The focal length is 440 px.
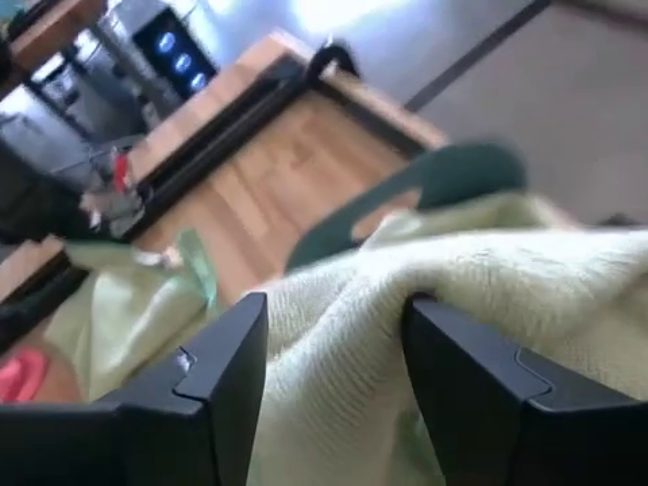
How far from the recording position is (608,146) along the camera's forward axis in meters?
1.30

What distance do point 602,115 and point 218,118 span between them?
1245 mm

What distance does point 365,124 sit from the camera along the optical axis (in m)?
0.52

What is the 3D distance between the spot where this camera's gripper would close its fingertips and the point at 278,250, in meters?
0.38

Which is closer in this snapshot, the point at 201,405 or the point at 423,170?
the point at 201,405

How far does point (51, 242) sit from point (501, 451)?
2.400 feet

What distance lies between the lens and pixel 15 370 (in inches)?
20.79

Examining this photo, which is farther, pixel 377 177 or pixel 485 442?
pixel 377 177

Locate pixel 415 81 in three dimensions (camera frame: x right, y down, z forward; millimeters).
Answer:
(360, -642, 1762)

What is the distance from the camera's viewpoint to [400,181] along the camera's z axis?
1.077ft

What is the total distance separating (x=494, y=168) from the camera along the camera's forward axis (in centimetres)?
31.5

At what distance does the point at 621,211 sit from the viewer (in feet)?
3.91

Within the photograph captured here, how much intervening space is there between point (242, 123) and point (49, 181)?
0.26 meters

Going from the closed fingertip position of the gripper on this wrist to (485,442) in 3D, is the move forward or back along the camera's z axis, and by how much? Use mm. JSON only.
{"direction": "back", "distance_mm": 38}

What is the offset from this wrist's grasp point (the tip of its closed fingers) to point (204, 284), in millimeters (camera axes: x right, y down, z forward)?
(-137, 27, 367)

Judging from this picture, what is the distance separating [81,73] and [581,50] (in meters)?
2.54

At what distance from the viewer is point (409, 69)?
1.81 meters

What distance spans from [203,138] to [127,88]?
6.590 ft

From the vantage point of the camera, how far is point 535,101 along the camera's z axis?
58.19 inches

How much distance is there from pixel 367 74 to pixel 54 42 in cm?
118.5

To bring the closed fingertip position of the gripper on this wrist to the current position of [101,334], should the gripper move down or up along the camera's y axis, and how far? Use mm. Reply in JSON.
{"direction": "down", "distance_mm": 80}

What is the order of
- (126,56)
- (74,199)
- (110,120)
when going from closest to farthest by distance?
(74,199) → (126,56) → (110,120)

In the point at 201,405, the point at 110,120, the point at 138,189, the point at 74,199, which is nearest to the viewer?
the point at 201,405

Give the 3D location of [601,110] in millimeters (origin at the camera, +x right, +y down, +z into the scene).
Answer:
(841, -404, 1363)

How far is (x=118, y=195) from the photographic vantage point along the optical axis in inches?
23.58

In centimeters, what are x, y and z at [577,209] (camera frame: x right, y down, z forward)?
(69.9, -9.2, 124.3)
